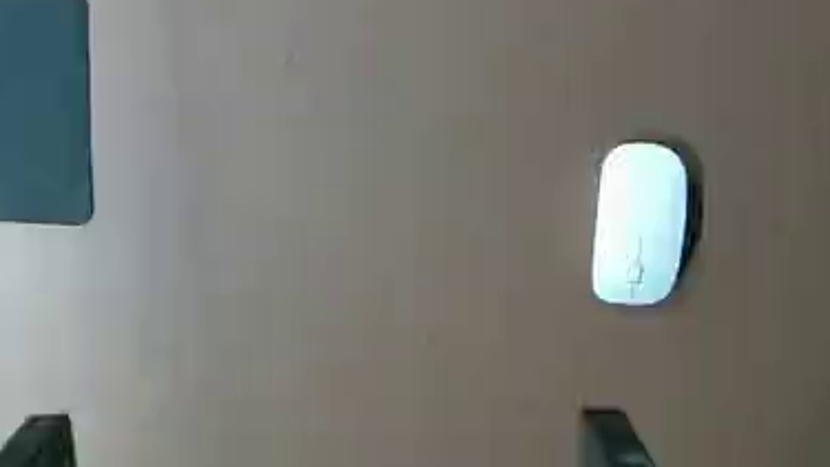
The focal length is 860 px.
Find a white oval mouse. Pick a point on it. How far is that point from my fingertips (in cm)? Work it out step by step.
Where the fingertips would meet: at (334, 417), depth ≈ 15.6 cm
White oval mouse: at (640, 222), depth ≈ 57.0 cm
Ahead = object depth − fingertip depth = 57.0 − 15.6 = 41.4 cm
Right of the fingertips ≈ 18.1 cm
Down from the fingertips ≈ 1.6 cm
Distance = √(ahead² + right² + down²) = √(41.4² + 18.1² + 1.6²) = 45.2 cm
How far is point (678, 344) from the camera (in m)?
0.600
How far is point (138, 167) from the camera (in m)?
0.593
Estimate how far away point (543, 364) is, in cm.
60.6
